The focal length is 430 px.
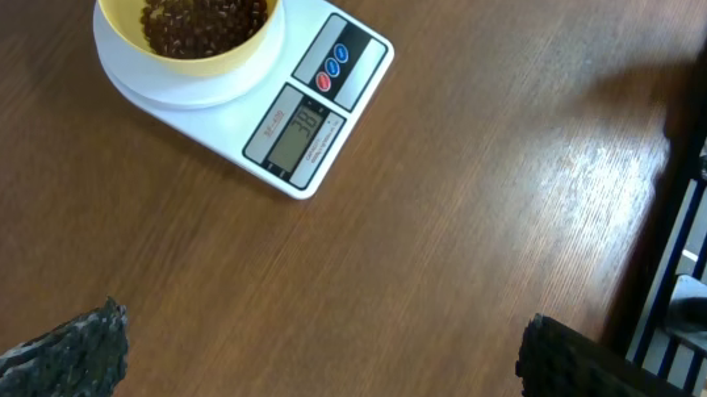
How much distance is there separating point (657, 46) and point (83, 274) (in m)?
0.529

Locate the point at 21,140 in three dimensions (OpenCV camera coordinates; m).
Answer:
(-0.261, -0.046, 0.317)

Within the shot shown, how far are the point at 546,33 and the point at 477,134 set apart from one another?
122 mm

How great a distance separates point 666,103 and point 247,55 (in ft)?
1.214

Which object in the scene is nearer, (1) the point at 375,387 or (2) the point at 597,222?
(1) the point at 375,387

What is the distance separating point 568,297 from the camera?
0.349 metres

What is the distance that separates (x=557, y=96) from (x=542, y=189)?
87 millimetres

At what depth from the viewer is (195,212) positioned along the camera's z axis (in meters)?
0.324

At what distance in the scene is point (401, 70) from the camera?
0.366m

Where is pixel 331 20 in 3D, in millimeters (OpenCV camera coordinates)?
(-18, -145, 343)

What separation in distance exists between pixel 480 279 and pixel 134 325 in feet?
0.862

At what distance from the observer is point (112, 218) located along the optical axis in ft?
1.033

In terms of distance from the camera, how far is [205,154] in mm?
333

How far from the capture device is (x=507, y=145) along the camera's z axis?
1.201 ft

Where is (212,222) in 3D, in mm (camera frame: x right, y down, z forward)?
(-109, 19, 324)

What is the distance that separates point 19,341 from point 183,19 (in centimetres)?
25.9

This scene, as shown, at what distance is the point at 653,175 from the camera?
37.8 cm

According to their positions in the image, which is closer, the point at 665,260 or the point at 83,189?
the point at 83,189

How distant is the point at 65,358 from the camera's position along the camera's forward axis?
0.236 feet

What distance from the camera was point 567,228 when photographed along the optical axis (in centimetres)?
35.9

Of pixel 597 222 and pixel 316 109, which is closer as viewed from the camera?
pixel 316 109

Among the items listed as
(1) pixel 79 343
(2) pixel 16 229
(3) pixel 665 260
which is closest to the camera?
(1) pixel 79 343

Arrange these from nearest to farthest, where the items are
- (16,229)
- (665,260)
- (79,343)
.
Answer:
(79,343), (16,229), (665,260)
